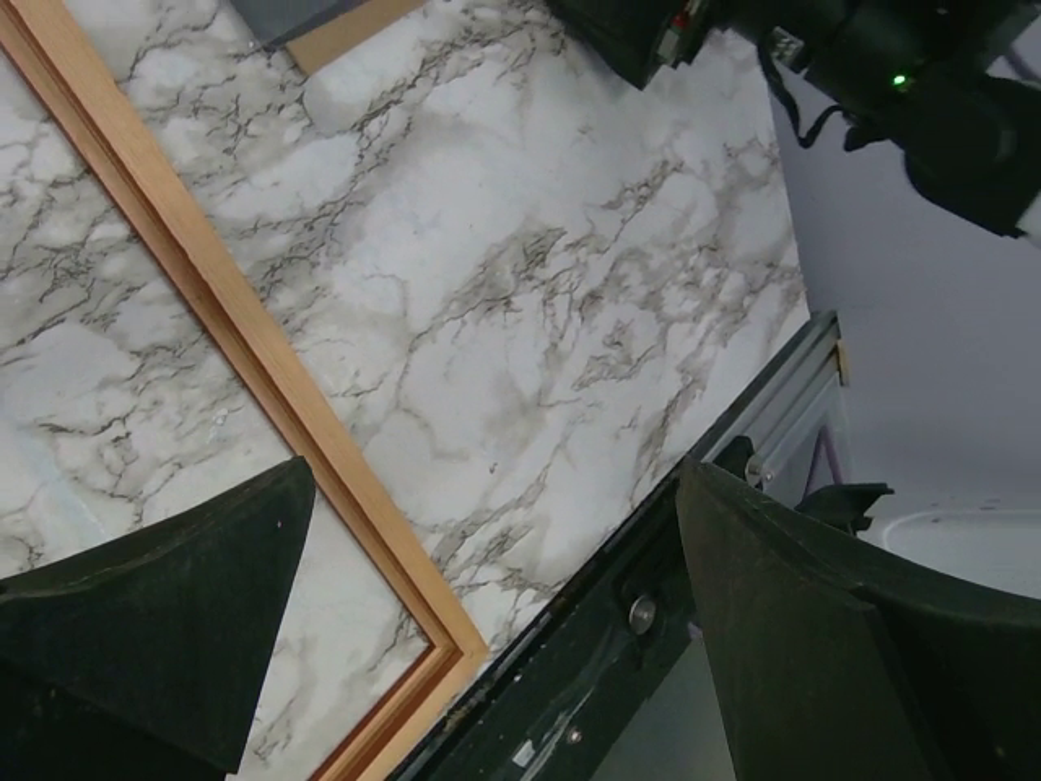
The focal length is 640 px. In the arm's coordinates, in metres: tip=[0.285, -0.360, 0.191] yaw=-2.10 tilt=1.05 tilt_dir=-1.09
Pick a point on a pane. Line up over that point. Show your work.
Pane: at (127, 422)
Spot straight below the gripper: (238, 426)
Error right in the image ≈ -0.042 m
Error up in the image ≈ 0.004 m
Image right, in the arm's axes = (cos(yaw), sin(yaw)) = (cos(-2.10), sin(-2.10)) = (-0.505, -0.863)
Image up, in the arm's axes = (-sin(yaw), cos(yaw)) = (0.863, -0.505)
Move = error right × image right + error up × image up = -0.042 × (-0.505, -0.863) + 0.004 × (0.863, -0.505) = (0.025, 0.034) m
Goal = tip + move = (0.285, -0.360) + (0.025, 0.034) = (0.310, -0.326) m
Length of the move = √(0.025² + 0.034²) = 0.042 m
Lined up to begin with (within 0.02 m)? 0.042 ≥ 0.02, so no
